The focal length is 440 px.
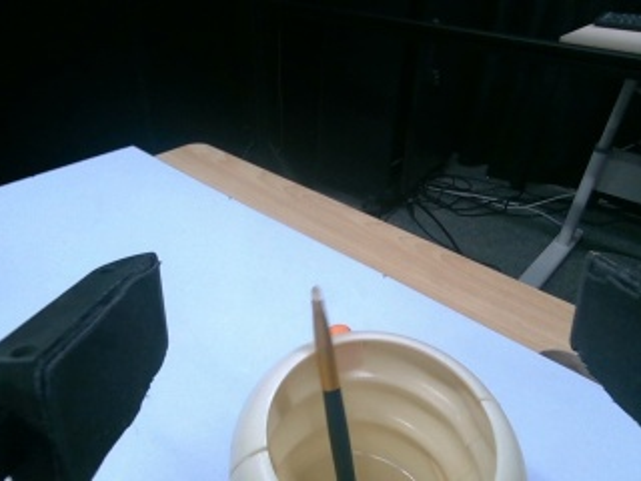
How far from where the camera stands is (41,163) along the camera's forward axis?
1037 mm

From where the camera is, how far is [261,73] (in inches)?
54.84

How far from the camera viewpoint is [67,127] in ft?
3.451

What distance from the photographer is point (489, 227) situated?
67.34 inches

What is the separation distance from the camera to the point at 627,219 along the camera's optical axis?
1.765 m

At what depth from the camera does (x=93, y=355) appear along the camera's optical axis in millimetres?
67

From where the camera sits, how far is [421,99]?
58.47 inches

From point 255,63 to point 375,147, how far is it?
18.89 inches

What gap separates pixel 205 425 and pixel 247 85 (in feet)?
4.357

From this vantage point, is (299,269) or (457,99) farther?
(457,99)

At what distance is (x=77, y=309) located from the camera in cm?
6.9

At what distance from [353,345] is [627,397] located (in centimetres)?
11.9

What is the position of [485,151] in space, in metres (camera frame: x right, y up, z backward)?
(0.765, 0.412, -1.996)

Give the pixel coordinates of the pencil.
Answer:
[333,395]

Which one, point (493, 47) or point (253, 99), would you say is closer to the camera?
point (493, 47)

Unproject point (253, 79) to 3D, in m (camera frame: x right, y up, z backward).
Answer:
(-0.216, 0.521, -1.406)

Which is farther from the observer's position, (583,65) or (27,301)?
(583,65)

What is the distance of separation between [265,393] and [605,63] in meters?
0.926
